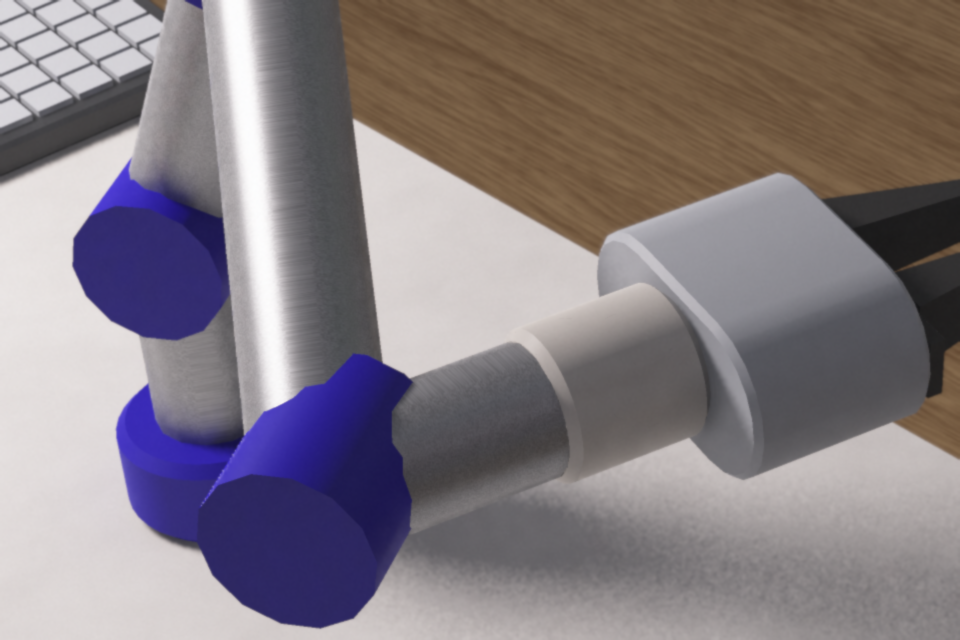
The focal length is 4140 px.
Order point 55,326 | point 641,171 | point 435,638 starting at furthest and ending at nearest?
point 641,171, point 55,326, point 435,638

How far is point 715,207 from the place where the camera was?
4.130 feet

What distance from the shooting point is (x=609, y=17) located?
11.495 ft

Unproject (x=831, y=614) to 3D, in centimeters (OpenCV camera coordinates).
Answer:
(11.9, 9.9, 139.5)

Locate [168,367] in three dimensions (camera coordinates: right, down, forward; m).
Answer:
(-0.109, 0.017, 1.441)

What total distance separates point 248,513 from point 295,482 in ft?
0.070

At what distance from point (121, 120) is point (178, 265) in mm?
316

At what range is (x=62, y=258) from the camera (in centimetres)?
163.1

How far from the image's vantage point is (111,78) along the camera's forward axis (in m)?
1.712

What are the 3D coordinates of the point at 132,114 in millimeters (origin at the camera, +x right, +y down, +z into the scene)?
(-143, -85, 1707)

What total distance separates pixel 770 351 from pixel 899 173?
6.772 ft

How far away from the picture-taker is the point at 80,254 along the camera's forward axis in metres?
1.412

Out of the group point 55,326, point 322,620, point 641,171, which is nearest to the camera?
point 322,620

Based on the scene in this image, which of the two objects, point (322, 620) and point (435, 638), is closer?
point (322, 620)

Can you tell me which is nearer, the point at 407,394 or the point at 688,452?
the point at 407,394

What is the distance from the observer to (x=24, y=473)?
4.972ft

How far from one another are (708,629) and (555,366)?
0.708 feet

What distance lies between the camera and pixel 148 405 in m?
1.481

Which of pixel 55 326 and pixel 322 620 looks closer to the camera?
pixel 322 620

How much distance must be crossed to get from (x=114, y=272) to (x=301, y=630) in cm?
13.9

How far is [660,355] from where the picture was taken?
3.995ft

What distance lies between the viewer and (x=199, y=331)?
141.4 cm

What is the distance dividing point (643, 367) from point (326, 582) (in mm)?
115
